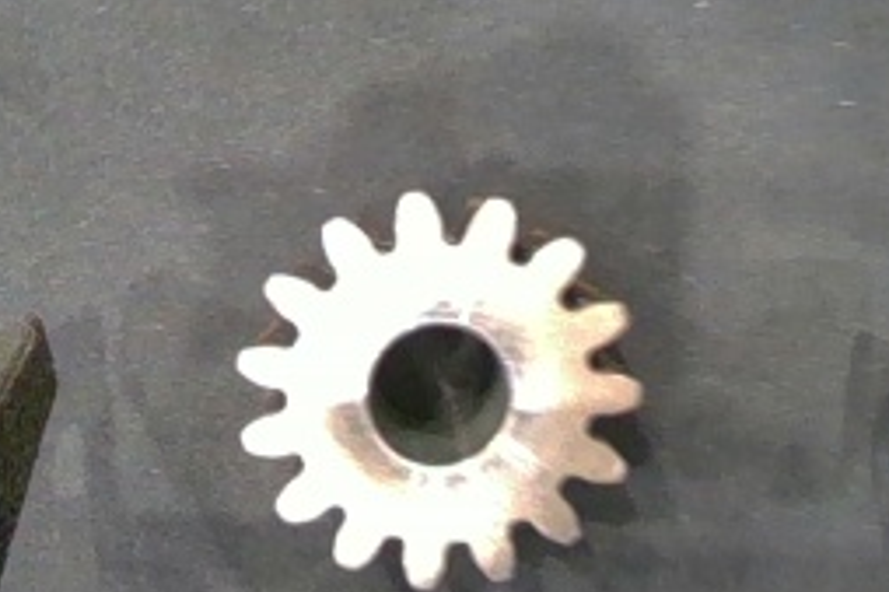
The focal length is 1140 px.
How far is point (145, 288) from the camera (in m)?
0.139
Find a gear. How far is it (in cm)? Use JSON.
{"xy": [446, 390], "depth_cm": 13.6}
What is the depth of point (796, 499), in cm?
14.3
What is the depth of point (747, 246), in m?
0.137
